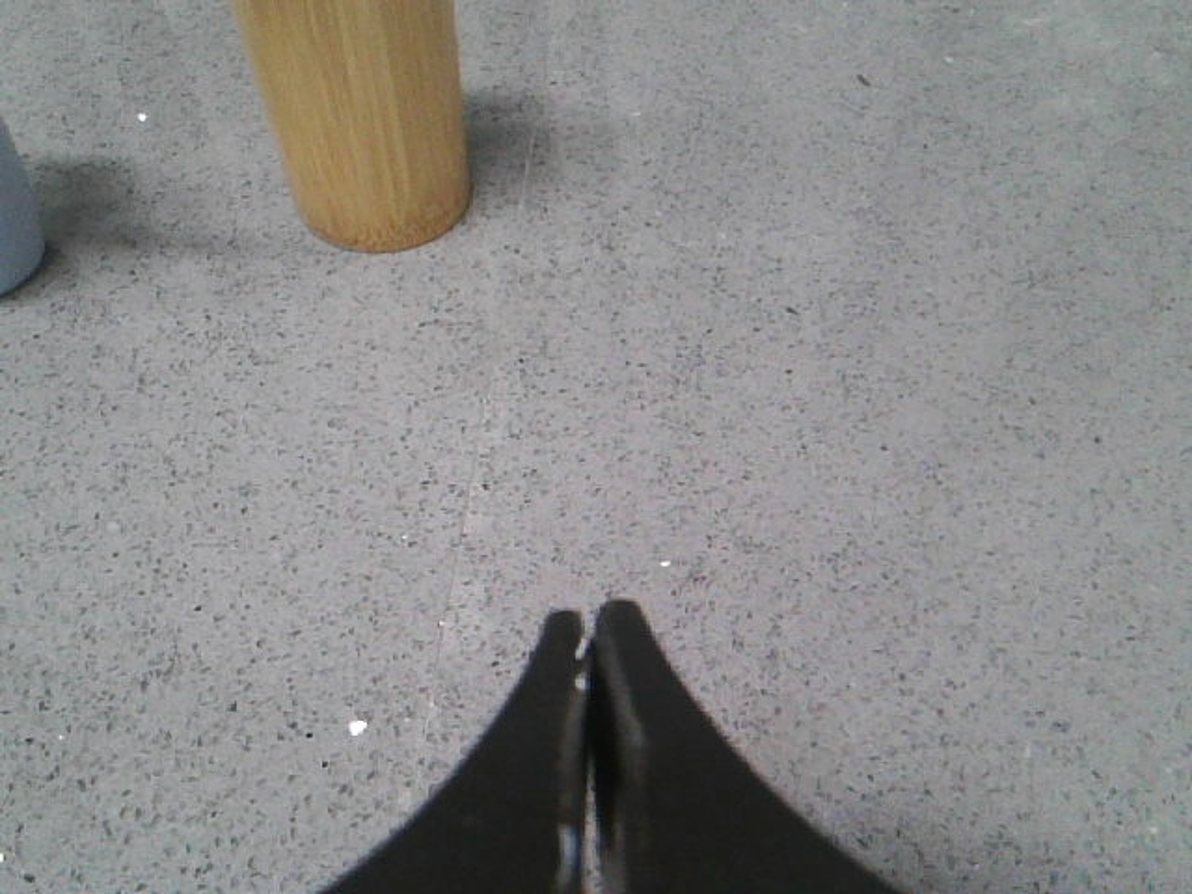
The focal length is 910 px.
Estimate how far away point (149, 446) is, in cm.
34.0
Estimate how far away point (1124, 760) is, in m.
0.28
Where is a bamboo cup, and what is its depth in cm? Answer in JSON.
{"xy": [358, 75], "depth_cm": 32.5}
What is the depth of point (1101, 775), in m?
0.28
